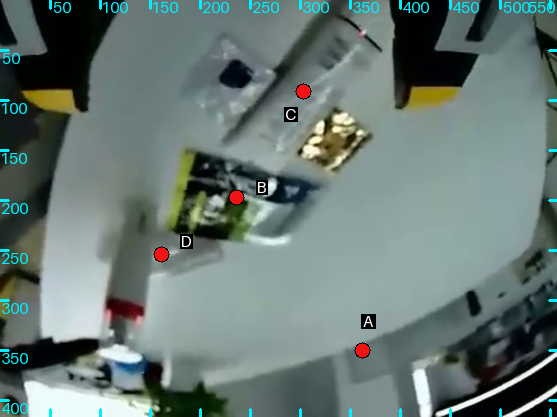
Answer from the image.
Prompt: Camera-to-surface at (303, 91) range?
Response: 190 millimetres

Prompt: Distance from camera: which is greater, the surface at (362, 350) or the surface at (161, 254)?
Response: The surface at (362, 350)

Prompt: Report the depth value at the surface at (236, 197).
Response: 287 millimetres

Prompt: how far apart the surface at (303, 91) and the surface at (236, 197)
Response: 139 millimetres

